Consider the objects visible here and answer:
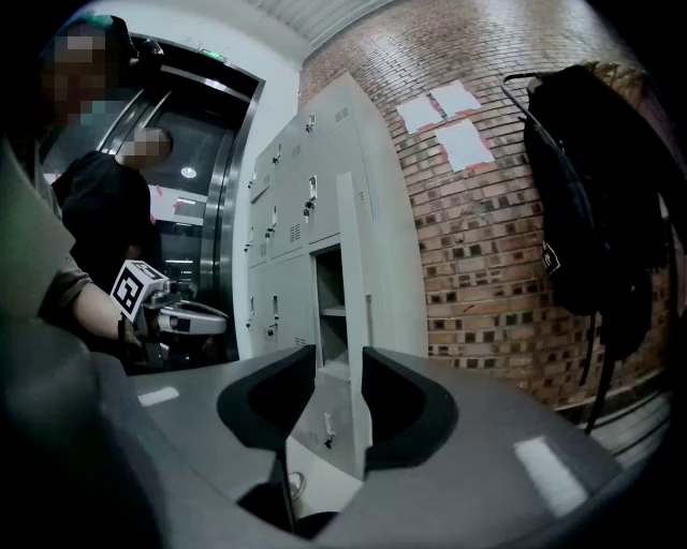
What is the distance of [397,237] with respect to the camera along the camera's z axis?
46.2 centimetres

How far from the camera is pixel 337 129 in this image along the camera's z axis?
0.511 metres

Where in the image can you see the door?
(353,300)

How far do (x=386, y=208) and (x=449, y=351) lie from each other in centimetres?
66.0

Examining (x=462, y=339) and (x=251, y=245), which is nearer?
(x=462, y=339)

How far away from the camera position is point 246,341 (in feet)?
2.916

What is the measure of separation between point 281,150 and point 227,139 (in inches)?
34.44

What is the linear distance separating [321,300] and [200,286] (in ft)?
3.017

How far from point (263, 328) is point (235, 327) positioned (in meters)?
0.247

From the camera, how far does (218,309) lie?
2.846 feet

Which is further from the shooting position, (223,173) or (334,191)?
(223,173)

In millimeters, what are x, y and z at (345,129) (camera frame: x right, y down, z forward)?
(6, -525, 488)

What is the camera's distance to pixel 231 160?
949 millimetres

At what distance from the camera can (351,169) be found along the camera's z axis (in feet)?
1.524

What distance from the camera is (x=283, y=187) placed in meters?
0.716

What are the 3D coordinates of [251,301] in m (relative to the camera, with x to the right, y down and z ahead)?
(-0.555, 0.188, 0.899)

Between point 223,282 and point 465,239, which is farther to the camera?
point 223,282

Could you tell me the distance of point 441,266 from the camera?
650 millimetres
